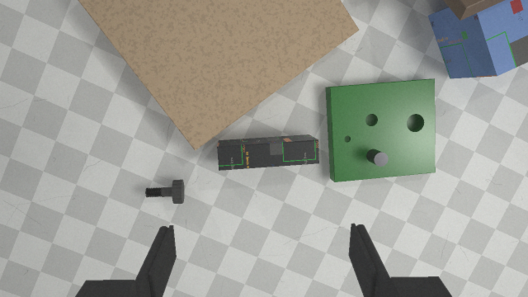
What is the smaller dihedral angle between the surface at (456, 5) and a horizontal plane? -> 90°
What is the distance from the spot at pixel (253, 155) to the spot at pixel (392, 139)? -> 11.6 centimeters
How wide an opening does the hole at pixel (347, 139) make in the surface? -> 0.5 centimeters
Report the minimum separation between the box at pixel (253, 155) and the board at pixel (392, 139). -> 1.6 centimeters
